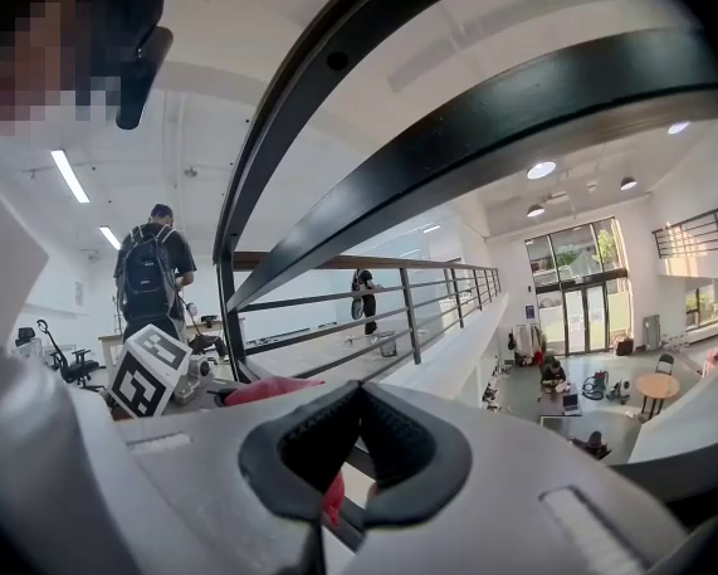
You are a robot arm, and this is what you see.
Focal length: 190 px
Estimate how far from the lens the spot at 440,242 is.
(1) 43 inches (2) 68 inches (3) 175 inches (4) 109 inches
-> 3
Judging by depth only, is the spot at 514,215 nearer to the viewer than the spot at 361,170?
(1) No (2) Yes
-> 1
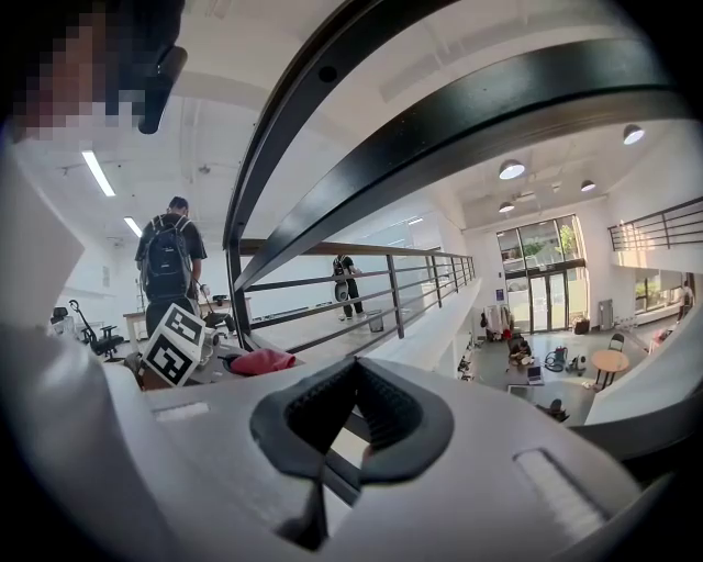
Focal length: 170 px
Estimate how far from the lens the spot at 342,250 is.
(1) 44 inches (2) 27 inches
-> 1
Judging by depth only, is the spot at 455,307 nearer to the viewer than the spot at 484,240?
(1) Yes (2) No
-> 1
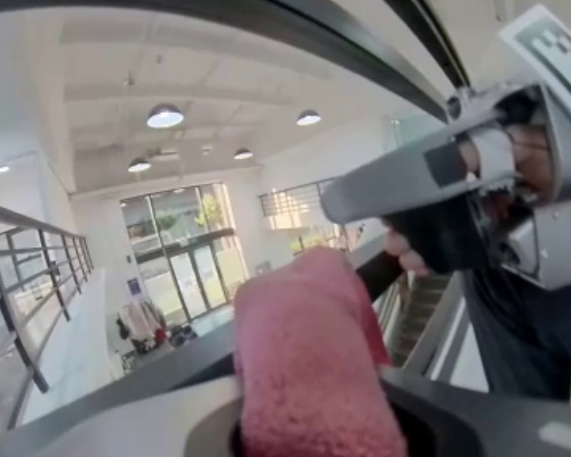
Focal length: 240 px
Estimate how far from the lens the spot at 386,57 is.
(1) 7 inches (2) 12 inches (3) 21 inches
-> 1
